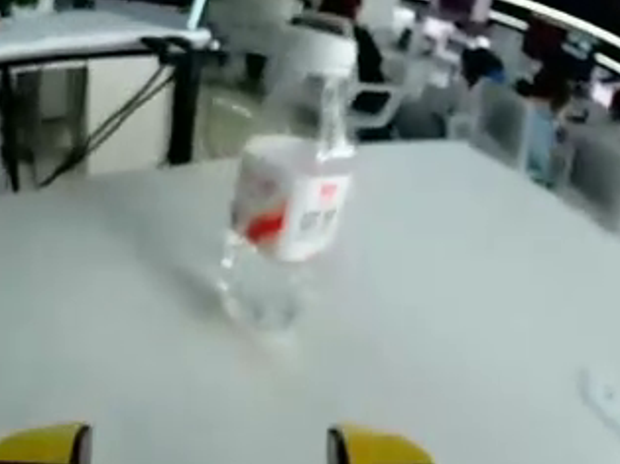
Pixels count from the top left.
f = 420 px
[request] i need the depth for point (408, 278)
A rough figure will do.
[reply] Somewhere near 36 cm.
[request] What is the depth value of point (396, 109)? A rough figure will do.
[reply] Around 230 cm.
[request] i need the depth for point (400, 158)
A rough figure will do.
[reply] Point (400, 158) sits about 67 cm away.
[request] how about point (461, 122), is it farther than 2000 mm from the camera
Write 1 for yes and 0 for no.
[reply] 1
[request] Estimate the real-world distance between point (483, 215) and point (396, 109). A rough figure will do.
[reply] About 189 cm.
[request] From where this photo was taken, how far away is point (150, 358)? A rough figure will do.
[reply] Around 21 cm.
